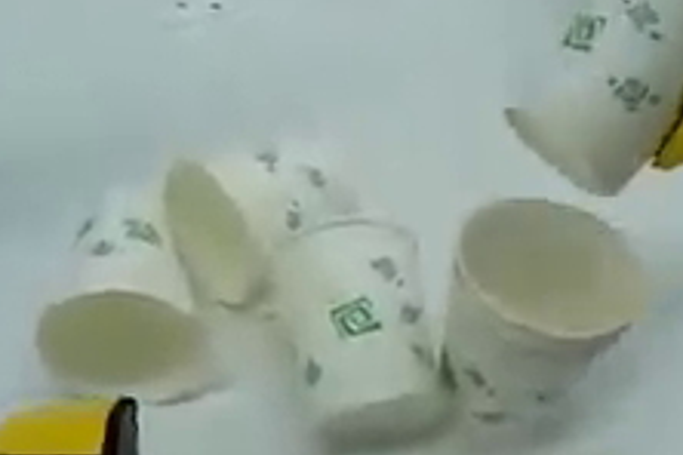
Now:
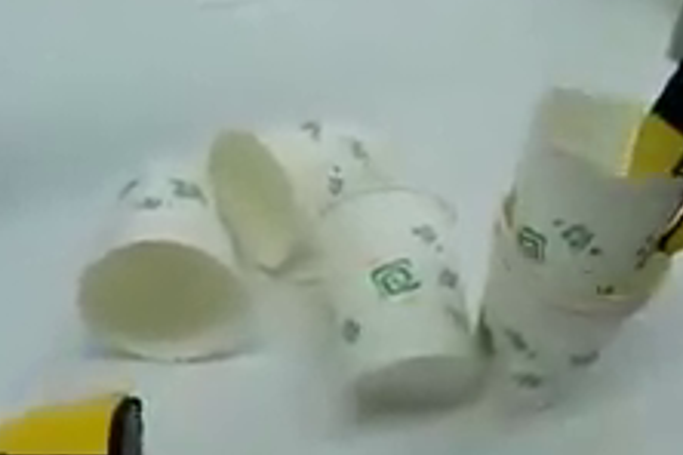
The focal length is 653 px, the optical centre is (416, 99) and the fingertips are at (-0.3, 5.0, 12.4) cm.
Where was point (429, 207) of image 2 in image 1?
[388, 239]
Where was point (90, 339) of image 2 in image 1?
[52, 382]
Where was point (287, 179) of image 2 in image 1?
[241, 214]
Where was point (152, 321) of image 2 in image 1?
[112, 365]
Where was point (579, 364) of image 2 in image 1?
[545, 401]
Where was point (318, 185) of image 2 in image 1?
[275, 219]
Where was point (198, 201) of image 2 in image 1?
[152, 242]
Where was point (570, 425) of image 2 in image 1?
out of view
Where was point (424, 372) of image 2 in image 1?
[389, 412]
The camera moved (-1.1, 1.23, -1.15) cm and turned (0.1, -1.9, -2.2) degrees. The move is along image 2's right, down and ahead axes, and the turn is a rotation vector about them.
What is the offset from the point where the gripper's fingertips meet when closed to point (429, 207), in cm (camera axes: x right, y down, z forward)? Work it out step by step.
In image 1: (388, 239)
Lens distortion: small
Corrected for the turn = (388, 239) rotated by (-0.1, 1.9, 2.2) degrees = (404, 239)
Parallax in y = 239 - 207 = 32 px
Pixels from centre = 239 - 99 = 140 px
Depth = (focal length * move down - pixels from centre * move ahead) / parallax = (653 * 1.23 - 140 * (-1.15)) / 32 = (803.19 - (-161)) / 32 = 964.19 / 32 = 30.1 cm
Right of the camera = (x - centre x) * depth / focal length = (429 - 416) * 30.1 / 653 = 0.6 cm
Down from the camera = (y - centre y) * depth / focal length = (207 - 99) * 30.1 / 653 = 5.0 cm
From the fingertips = (right, down, depth) - fingertips = (0.6, 5.0, 30.1) - (-0.3, 5.0, 12.4) = (0.9, 0.0, 17.7) cm
If I closed now, would that point be between the fingertips? no
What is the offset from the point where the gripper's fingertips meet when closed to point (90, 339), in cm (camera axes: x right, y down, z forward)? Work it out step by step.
In image 1: (52, 382)
Lens distortion: too large to triangulate
Depth by eye ≈ 26.5 cm
Right of the camera ≈ -15.3 cm
Down from the camera ≈ 11.3 cm
From the fingertips = (right, down, depth) - fingertips = (-15.3, 11.3, 26.5) - (-0.3, 5.0, 12.4) = (-15.0, 6.3, 14.1) cm
If I closed now, would that point be between the fingertips? no
